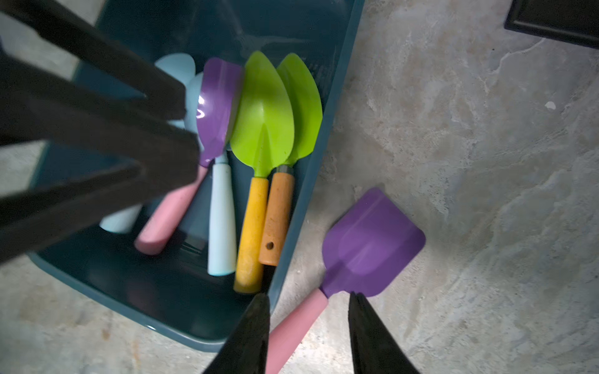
[request] Scanning the image right to left, which of the purple shovel located at column 375, row 240 or the glossy green shovel located at column 263, row 134 would the arm reach last?
(A) the glossy green shovel
(B) the purple shovel
[reply] (A) the glossy green shovel
[request] If you edit the photo so the glossy green shovel located at column 263, row 134 and the purple shovel located at column 375, row 240 trade places, would the purple shovel located at column 375, row 240 then be on the right or left of the glossy green shovel located at column 263, row 134?
(A) left
(B) right
[reply] (A) left
[request] To set a cup down right next to the dark teal storage box located at column 163, row 291, which side of the image should it go on, right or left?
(A) left
(B) right
[reply] (A) left
